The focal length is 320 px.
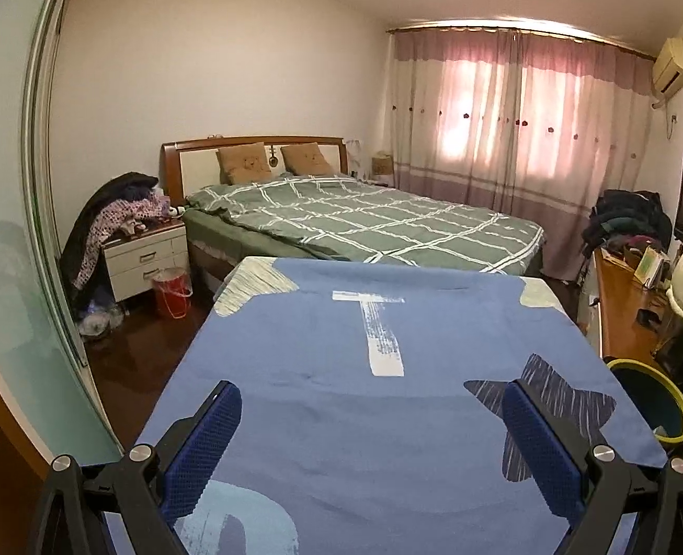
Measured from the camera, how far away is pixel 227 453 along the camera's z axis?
251mm

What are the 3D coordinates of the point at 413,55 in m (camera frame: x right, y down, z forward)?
(0.791, -2.669, 3.106)

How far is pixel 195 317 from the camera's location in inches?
72.82

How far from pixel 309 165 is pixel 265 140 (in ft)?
1.54

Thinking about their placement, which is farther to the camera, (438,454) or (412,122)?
(412,122)

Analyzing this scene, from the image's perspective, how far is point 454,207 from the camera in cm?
235.9

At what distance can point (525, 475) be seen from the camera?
0.23 m

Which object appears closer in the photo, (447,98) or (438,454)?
(438,454)

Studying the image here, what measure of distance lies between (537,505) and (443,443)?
0.12 m

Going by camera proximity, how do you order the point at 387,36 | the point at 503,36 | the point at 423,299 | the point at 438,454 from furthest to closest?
the point at 387,36, the point at 503,36, the point at 423,299, the point at 438,454

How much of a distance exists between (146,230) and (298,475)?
2003 millimetres

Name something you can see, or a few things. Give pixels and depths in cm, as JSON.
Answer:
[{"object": "blue-clothed table", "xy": [423, 475], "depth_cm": 23.8}]

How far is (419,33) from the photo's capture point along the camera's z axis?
2.96m

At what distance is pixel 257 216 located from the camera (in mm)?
1794

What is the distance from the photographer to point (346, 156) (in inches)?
132.94

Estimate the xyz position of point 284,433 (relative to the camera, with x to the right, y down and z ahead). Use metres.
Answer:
(-0.058, 0.149, 0.281)

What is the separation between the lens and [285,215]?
1.83 meters

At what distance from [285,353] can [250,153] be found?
7.847ft
